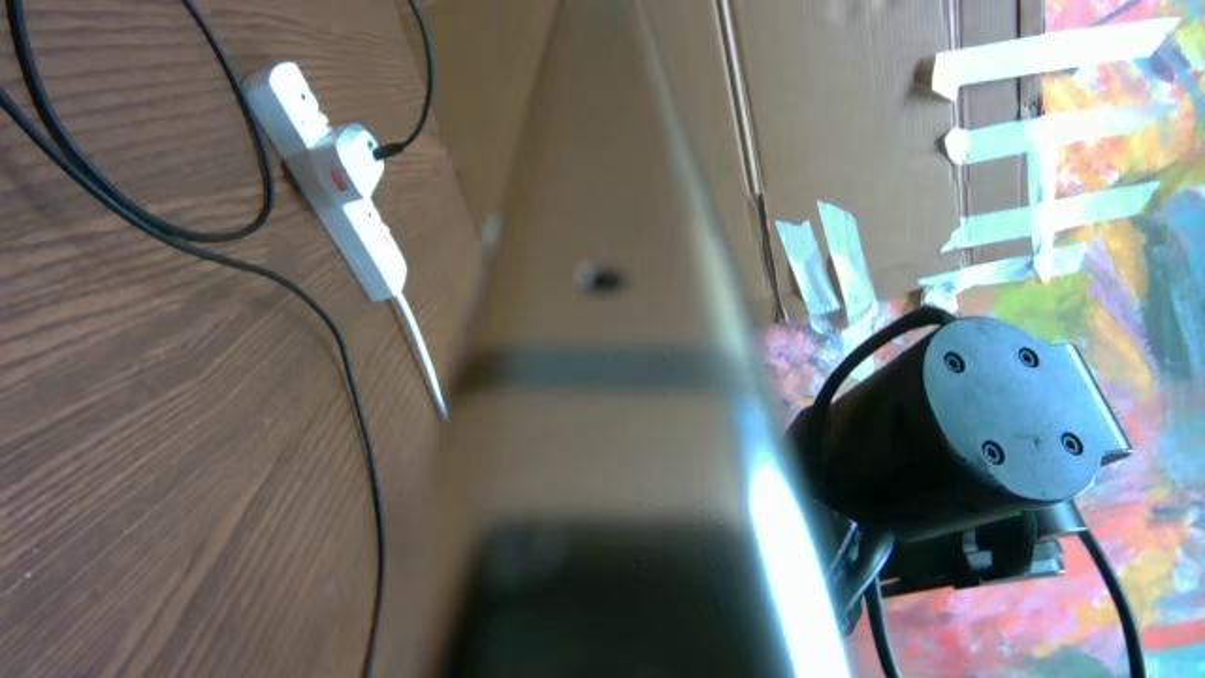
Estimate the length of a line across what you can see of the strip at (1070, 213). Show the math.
Real size ≈ 31.3 cm
Opposite edges: (950, 235), (1149, 199)
Apparent size = √((1149 − 950)² + (235 − 199)²) = 202 px
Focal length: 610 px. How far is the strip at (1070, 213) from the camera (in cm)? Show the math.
Distance from the camera = focal length × real size ÷ apparent size = 610 × 31.3 ÷ 202 = 94.5 cm
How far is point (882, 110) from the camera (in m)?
0.909
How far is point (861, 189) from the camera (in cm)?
95.9
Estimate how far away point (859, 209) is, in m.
0.974
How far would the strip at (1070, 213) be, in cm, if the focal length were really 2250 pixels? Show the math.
Distance from the camera = focal length × real size ÷ apparent size = 2250 × 31.3 ÷ 202 = 348.6 cm
